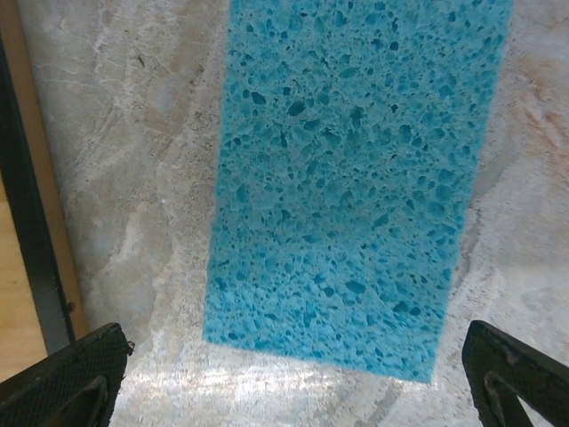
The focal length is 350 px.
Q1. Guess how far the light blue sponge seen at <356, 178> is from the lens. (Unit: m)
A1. Approx. 0.117 m.

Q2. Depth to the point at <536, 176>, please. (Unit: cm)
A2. Approx. 11.0 cm.

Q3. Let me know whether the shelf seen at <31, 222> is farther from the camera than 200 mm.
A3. No.

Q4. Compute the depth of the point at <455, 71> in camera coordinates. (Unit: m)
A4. Approx. 0.107 m.

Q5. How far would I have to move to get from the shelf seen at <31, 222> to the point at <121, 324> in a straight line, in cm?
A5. Approx. 5.0 cm.

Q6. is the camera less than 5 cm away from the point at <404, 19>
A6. No.

